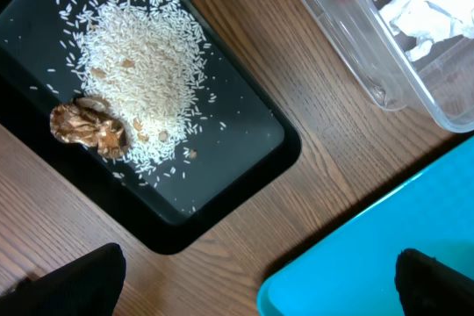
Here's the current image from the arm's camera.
Along the gripper's pointing direction, would the white napkin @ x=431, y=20 lie beyond a 0.23 m advance? True or false? False.
Give the horizontal offset in the image from the fingertips to the white napkin. (in metres) 0.136 m right.
How far forward must the end effector still travel before its fingertips draw even with the black tray @ x=247, y=153? (in metres) 0.197 m.
How far to the left or right of where the gripper is pointing is the black tray @ x=247, y=153? (in metres) 0.015 m left.
Please estimate the fingertips' distance from the large teal tray @ x=460, y=213. (in metres) 0.336 m.
